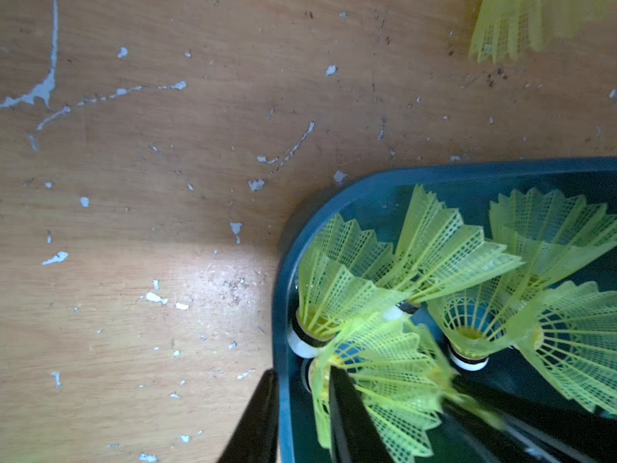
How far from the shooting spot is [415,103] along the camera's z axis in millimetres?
159

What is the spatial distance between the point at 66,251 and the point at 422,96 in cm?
21.4

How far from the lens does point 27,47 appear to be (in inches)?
4.18

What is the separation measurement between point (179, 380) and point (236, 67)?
17.7 centimetres

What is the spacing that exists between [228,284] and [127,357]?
0.239 feet

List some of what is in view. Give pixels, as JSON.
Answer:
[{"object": "shuttlecock skirt", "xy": [393, 361]}]

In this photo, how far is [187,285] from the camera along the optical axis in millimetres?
149

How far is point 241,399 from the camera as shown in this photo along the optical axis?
7.05 inches

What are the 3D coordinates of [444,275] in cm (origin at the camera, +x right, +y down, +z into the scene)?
(7.7, 2.4, 15.0)

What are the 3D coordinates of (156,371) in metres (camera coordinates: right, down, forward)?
(-0.096, 0.082, 0.158)

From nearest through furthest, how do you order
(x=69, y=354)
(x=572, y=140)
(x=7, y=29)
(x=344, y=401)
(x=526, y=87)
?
(x=344, y=401)
(x=7, y=29)
(x=69, y=354)
(x=526, y=87)
(x=572, y=140)

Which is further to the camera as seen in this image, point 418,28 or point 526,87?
point 526,87

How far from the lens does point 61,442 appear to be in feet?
0.50

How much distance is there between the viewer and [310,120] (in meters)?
0.14

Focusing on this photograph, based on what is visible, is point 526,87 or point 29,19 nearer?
point 29,19

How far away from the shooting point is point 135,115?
12.3 centimetres

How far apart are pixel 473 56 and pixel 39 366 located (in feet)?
1.00

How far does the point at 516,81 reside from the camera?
0.17m
